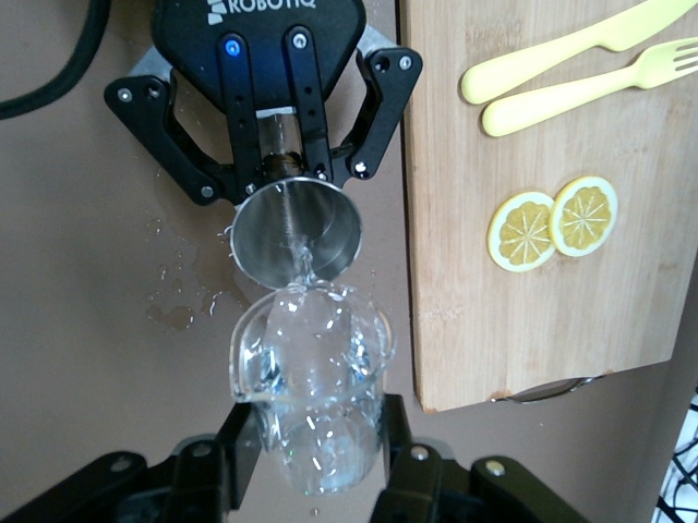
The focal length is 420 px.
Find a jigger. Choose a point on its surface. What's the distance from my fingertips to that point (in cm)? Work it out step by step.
Where the fingertips would meet: pixel (324, 416), depth ≈ 16.4 cm
Jigger: pixel (297, 234), depth ≈ 15.5 cm
Ahead = object depth − fingertip depth = 15.5 − 16.4 = -0.9 cm
Right of the fingertips ≈ -0.9 cm
Down from the fingertips ≈ -7.0 cm
Total distance = √(ahead² + right² + down²) = √((-0.9)² + (-0.9)² + (-7.0)²) = 7.1 cm
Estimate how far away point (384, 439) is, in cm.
13.6
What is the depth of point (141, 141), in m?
0.156
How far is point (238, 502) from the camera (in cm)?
12.3
